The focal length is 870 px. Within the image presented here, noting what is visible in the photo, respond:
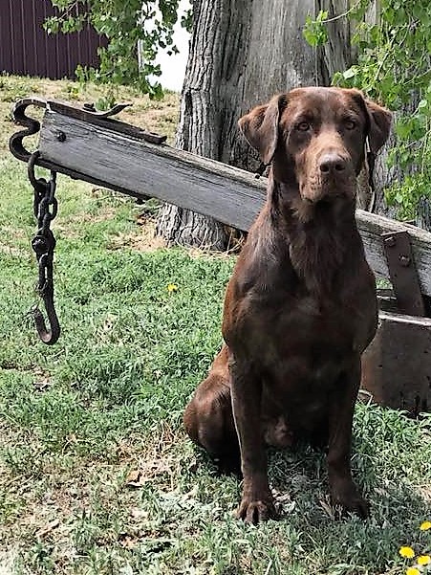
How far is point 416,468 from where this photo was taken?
12.5ft

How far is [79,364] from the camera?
4.80 m

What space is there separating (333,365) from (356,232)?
0.51 metres

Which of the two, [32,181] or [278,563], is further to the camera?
[32,181]

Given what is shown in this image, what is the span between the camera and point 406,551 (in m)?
2.98

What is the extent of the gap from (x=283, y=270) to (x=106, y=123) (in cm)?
133

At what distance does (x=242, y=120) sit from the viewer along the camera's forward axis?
10.9 ft

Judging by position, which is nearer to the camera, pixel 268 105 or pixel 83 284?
pixel 268 105

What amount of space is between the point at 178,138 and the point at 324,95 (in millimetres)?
4794

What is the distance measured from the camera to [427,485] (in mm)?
3691

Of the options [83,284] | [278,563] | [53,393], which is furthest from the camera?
[83,284]

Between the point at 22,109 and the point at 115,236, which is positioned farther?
the point at 115,236

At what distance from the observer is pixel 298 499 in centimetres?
356

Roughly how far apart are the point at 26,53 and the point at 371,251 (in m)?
11.6

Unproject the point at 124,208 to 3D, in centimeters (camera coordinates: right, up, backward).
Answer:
(-93, 82, -897)

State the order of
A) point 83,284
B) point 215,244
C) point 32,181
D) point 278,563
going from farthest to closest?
point 215,244
point 83,284
point 32,181
point 278,563

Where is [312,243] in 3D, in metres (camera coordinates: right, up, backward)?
(0.36, 0.16, -3.24)

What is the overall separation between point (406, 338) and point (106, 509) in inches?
63.5

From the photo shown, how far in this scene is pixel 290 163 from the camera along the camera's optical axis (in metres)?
3.16

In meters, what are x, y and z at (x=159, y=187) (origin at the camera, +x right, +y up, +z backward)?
(-0.28, 0.49, -4.27)

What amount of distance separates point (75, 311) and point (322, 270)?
2907 millimetres

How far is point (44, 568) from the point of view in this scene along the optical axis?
10.3 ft

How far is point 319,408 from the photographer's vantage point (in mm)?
3523
